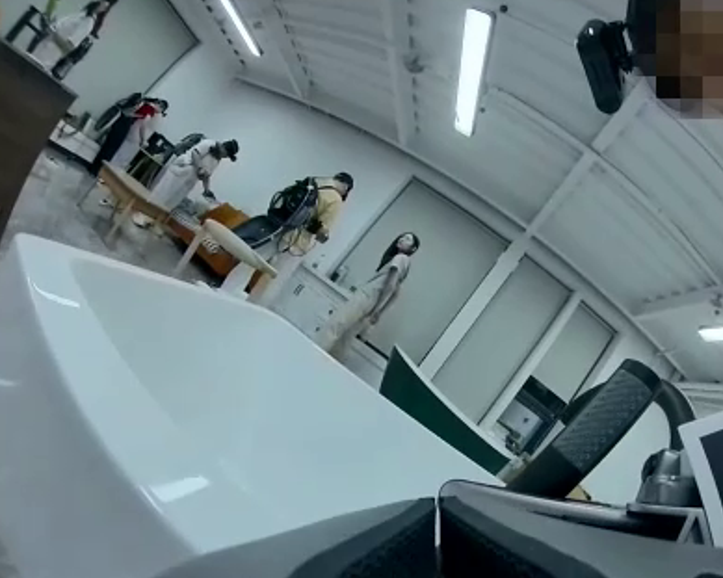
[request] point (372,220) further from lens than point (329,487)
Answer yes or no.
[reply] yes
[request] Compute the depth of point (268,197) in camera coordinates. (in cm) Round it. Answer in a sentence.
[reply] Point (268,197) sits about 408 cm away.
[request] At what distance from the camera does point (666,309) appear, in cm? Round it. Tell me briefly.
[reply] Roughly 185 cm.
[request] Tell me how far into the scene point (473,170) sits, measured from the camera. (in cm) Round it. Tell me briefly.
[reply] 332 cm, roughly.
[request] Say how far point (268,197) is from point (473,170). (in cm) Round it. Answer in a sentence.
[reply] It's about 273 cm.
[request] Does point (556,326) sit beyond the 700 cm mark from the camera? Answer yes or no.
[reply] no
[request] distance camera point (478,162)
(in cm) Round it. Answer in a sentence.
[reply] Point (478,162) sits about 316 cm away.
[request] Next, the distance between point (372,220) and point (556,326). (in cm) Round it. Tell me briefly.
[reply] Around 266 cm.
